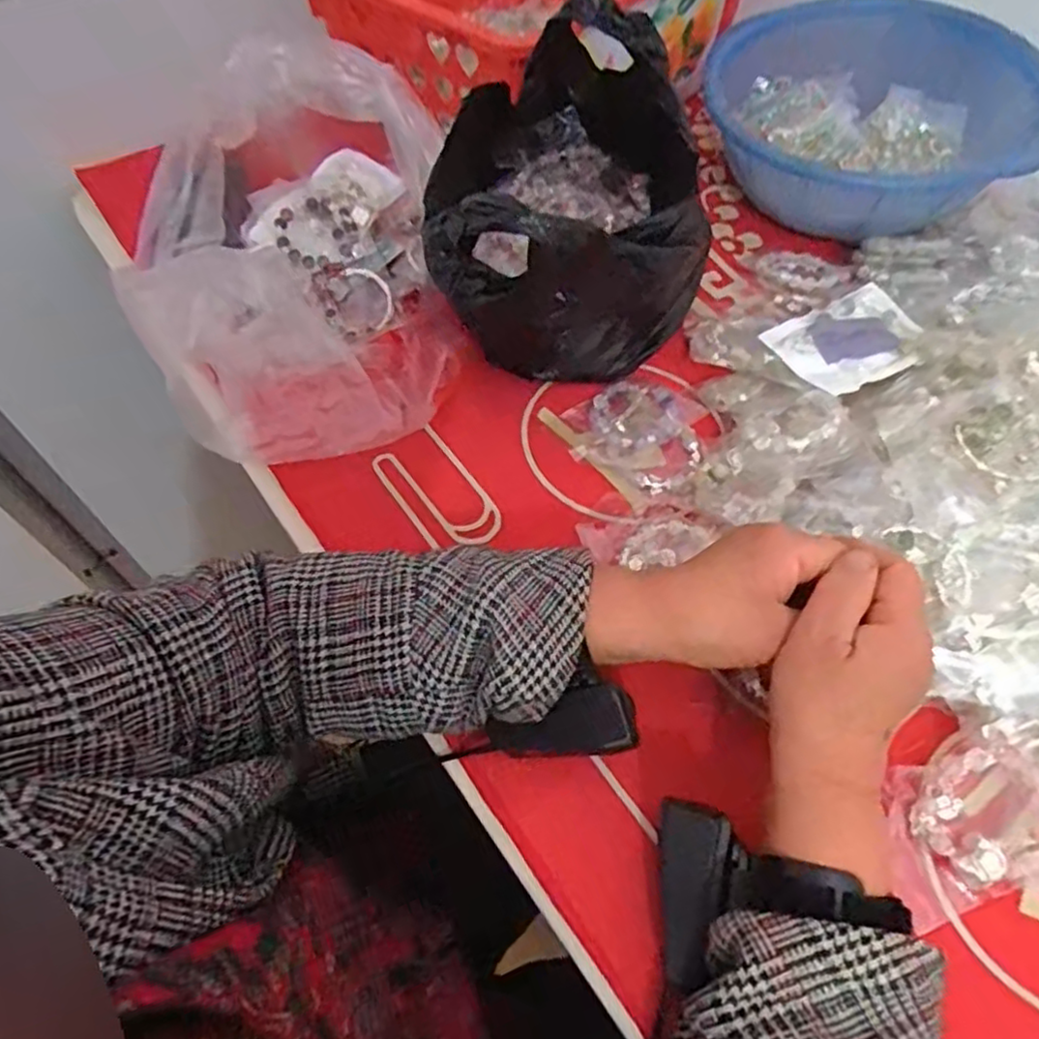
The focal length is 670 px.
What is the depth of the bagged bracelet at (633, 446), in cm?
45.4
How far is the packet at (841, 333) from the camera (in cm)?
45.6
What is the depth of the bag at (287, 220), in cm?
45.8
